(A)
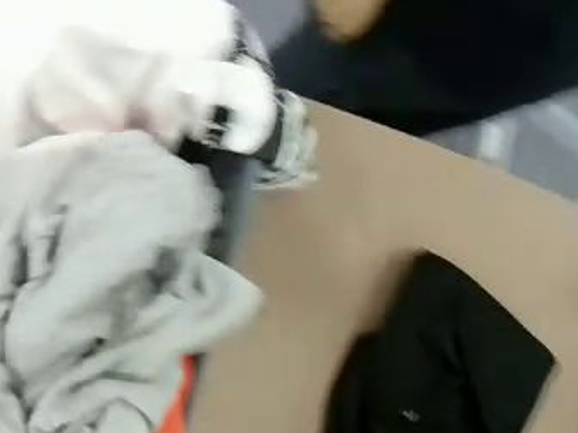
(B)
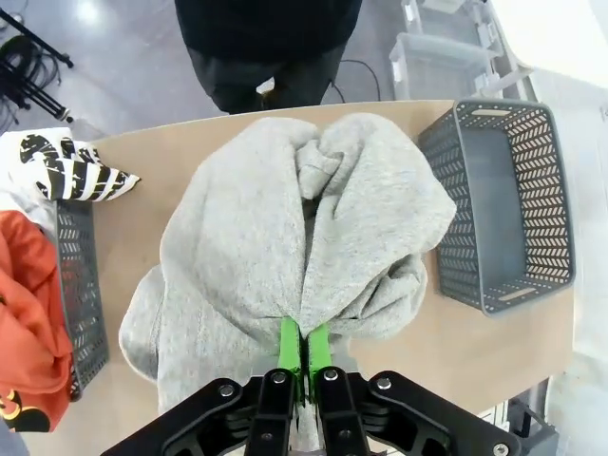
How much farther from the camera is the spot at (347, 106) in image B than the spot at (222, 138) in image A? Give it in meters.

0.120 metres

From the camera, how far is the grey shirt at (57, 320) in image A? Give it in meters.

0.270 metres

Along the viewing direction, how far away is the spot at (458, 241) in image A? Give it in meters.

0.596 metres

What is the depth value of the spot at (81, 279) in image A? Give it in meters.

0.273 metres

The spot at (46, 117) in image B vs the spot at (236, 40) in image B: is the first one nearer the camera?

Nope

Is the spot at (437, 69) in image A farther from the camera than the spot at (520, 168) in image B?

Yep

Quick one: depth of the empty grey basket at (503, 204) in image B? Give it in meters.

0.550 metres

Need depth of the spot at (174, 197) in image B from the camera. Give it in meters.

0.471 metres

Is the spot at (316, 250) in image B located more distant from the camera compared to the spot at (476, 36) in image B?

Nope

